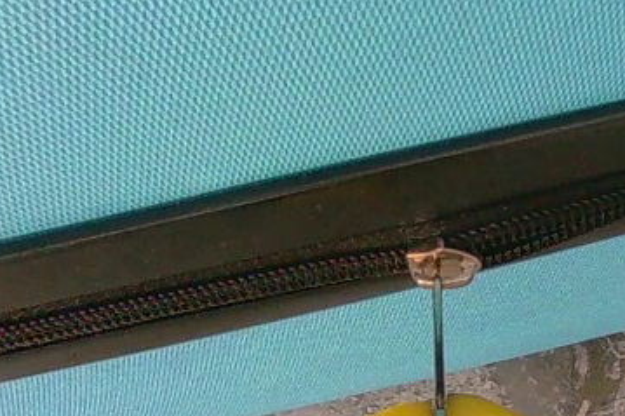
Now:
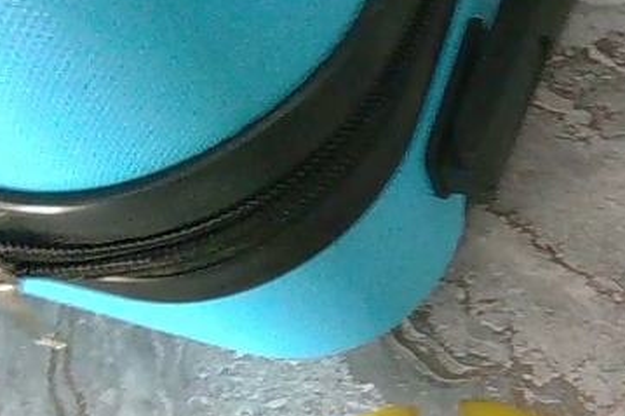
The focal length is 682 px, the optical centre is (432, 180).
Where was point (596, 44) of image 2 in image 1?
hidden
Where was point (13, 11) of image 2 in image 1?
moved
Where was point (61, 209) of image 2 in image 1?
moved
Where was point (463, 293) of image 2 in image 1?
hidden
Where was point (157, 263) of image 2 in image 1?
moved
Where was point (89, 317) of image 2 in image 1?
hidden
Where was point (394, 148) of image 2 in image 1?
moved
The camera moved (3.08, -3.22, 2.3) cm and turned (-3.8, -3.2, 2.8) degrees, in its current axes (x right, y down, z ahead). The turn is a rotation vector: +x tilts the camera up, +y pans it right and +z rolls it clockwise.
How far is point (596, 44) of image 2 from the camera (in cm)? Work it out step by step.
In image 1: hidden, so can't triangulate
Depth by eye ≈ 25.2 cm
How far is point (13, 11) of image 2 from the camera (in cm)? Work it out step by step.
In image 1: it moved, so can't triangulate
Depth by eye ≈ 8.0 cm
